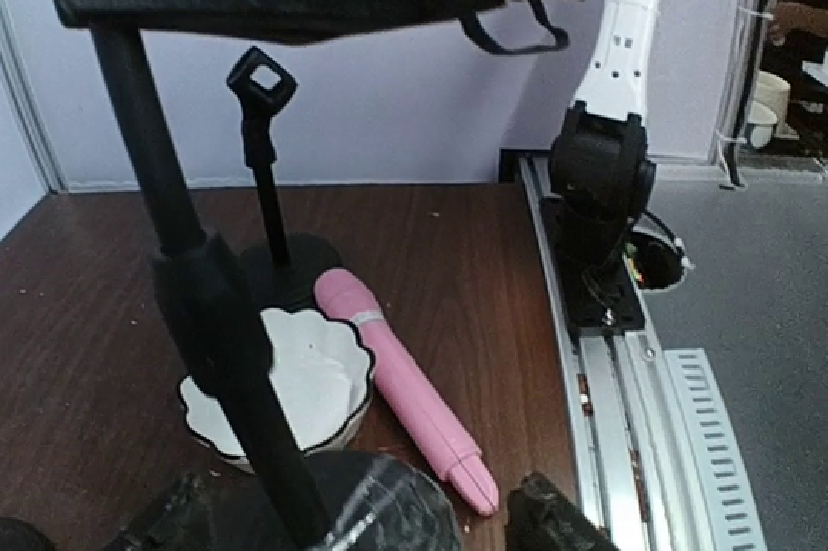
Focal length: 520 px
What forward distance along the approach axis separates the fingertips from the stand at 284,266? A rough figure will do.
Along where the gripper points, the separation between its tips and the stand at 284,266 is 36 cm.
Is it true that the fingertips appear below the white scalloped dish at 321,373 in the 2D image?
Yes.
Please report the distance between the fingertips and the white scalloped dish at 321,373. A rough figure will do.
The distance from the fingertips to the white scalloped dish at 321,373 is 30 cm.
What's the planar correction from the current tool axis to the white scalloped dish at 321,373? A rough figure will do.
In gripper coordinates, pointing the fingers straight at the white scalloped dish at 321,373 calls for a shift of 3 cm left and 17 cm down.
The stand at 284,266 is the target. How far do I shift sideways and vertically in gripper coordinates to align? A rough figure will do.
To center the stand at 284,266 on the tool axis, the gripper moves 7 cm left and 14 cm down.
